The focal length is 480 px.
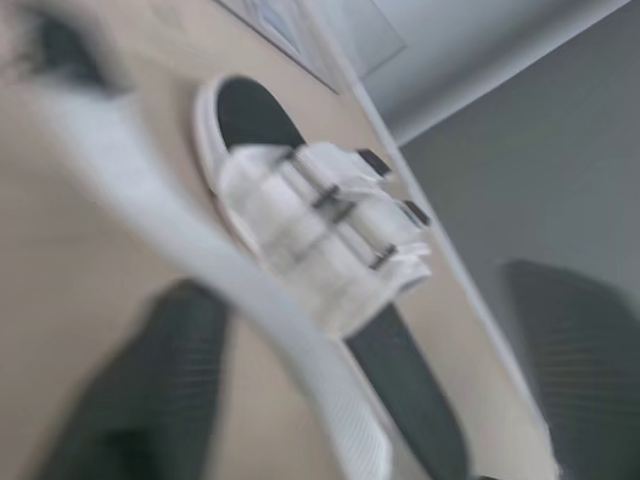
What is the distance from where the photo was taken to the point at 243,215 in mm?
238

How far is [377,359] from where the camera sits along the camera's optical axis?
274 millimetres

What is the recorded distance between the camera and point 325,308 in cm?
23.7

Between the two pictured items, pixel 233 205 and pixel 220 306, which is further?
pixel 233 205

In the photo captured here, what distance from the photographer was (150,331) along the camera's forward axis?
76 mm

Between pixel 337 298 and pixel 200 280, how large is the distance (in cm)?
14.6

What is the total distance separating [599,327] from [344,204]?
0.550ft

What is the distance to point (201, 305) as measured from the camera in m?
0.084

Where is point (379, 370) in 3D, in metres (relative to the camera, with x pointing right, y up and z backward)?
(0.033, -0.073, -0.267)

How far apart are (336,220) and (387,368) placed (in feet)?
0.335

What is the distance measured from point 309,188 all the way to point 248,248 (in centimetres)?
4.2

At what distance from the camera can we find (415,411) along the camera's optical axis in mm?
277

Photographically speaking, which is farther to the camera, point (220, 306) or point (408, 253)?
point (408, 253)

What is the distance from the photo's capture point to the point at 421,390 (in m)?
0.305

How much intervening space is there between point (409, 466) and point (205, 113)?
20.6 cm

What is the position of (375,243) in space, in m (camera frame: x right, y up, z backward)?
(0.026, -0.002, -0.227)

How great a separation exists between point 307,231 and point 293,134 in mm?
87

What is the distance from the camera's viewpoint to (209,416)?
0.079 m

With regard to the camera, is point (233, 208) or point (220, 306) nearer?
point (220, 306)

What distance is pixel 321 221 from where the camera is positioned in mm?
234

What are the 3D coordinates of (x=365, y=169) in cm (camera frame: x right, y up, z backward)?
(2.6, 4.0, -27.6)
